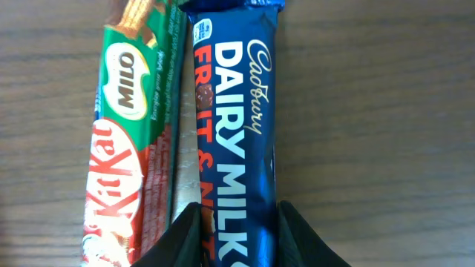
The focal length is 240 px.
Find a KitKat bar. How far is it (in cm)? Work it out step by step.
Position in the image: (128, 212)
Endpoints: (93, 130), (174, 136)
Apparent size = sqrt((174 - 93)^2 + (136 - 130)^2) = 81 px
True size ≈ 3.0 cm
Distance from the camera = focal length * true size / apparent size = 240 * 3.0 / 81 = 8.9 cm
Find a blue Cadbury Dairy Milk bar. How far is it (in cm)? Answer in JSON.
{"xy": [234, 23], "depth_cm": 7.9}
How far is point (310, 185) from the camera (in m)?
0.10
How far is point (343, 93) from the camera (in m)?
0.10
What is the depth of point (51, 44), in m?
0.11
